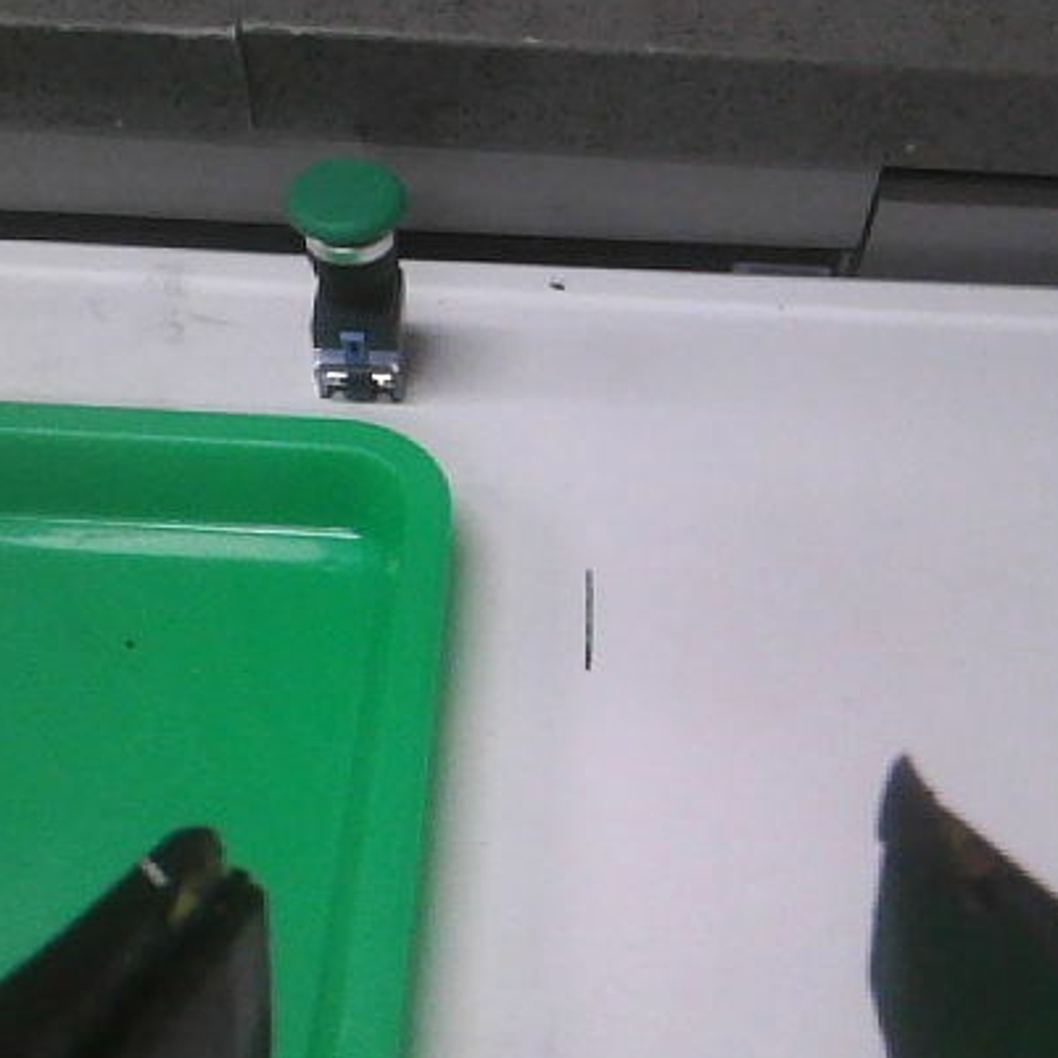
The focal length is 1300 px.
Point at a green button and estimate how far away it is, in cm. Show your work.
Pixel: (346, 199)
Edge pixels: (288, 203), (404, 203)
Apparent size = 404 − 288 = 116 px
Physical size ≈ 3.6 cm
Distance from the camera = focal length × physical size / apparent size = 1300 × 3.6 / 116 = 40.3 cm
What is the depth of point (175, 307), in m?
0.480
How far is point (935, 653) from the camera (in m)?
0.397
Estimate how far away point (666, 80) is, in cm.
43.3
